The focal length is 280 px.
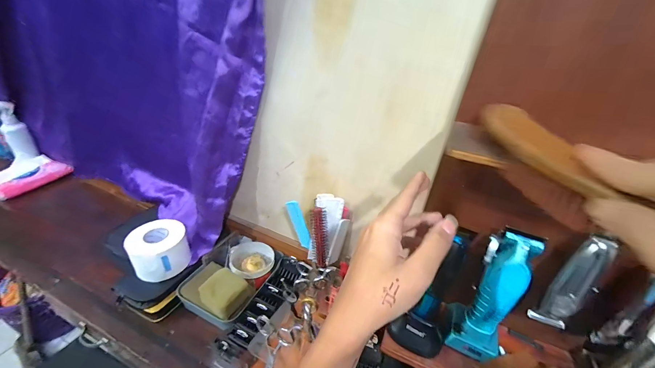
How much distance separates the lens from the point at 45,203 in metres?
0.81

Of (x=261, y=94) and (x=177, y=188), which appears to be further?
(x=177, y=188)

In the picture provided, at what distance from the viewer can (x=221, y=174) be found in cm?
49.7

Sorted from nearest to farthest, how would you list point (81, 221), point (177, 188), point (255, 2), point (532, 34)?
point (532, 34) → point (255, 2) → point (177, 188) → point (81, 221)

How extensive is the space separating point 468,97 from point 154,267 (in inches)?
21.87

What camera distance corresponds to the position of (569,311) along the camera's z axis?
352 millimetres

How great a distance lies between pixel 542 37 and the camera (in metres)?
0.28

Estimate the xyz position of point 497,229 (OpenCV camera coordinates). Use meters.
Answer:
(0.226, 0.061, 0.376)

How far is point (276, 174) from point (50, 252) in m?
0.79

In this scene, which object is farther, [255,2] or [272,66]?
[272,66]

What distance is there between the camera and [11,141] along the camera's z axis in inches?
32.60

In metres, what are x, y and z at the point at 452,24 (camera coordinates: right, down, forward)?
(0.137, -0.174, 0.311)

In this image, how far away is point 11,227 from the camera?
706mm

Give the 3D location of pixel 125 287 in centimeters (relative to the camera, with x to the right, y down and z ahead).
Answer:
(-36.5, 18.8, 51.1)

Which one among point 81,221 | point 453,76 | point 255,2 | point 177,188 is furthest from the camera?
point 81,221

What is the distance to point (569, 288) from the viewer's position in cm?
34.0

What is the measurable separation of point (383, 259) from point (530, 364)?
356 millimetres

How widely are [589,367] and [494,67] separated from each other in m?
0.42

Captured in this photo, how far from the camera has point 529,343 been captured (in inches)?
16.89

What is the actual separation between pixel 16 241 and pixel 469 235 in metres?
1.06

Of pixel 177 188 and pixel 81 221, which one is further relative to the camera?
pixel 81 221

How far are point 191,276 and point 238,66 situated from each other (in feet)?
1.28

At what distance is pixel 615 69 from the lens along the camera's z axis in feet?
0.88
